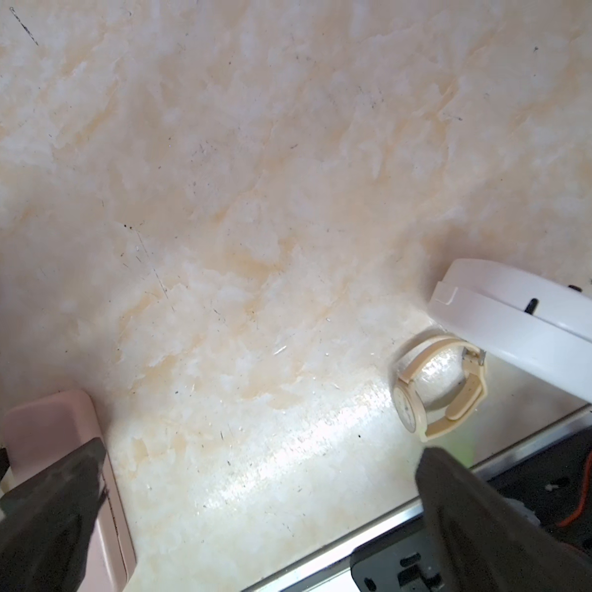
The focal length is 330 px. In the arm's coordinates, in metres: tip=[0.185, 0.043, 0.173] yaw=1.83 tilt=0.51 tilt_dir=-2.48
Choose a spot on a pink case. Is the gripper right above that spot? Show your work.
Pink case: at (54, 424)
Where the gripper would land: (303, 361)
Offset right in the picture ≈ -0.199 m
Offset up in the picture ≈ -0.053 m
Picture right, in the arm's axes = (cos(yaw), sin(yaw)) = (cos(1.83), sin(1.83)) = (-0.256, 0.967)
Picture up, in the arm's axes = (-sin(yaw), cos(yaw)) = (-0.967, -0.256)
Move = offset right * picture right + offset up * picture up = -0.199 * (-0.256, 0.967) + (-0.053) * (-0.967, -0.256) = (0.102, -0.179) m
Target = tip + move = (0.185, 0.043) + (0.102, -0.179) = (0.287, -0.136) m
Length of the move = sqrt(0.102^2 + (-0.179)^2) = 0.206 m
Lined up (within 0.02 m)? 0.206 >= 0.02, so no
